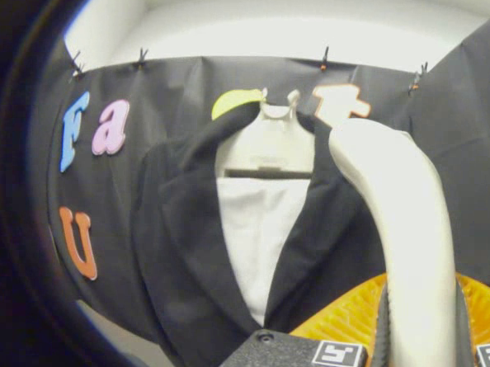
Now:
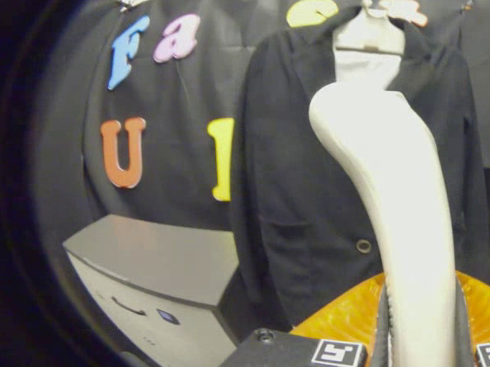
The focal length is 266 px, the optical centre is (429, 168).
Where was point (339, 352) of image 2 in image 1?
on the gripper
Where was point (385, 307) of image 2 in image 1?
on the gripper
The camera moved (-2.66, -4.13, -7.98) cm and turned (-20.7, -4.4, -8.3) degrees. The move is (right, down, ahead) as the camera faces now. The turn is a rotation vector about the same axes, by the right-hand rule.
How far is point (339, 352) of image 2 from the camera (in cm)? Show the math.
Match in image 1: it moves with the camera, so can't triangulate
Depth by eye ≈ 5.8 cm
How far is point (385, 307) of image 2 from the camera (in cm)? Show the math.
Match in image 1: it moves with the camera, so can't triangulate
Depth by eye ≈ 10.1 cm
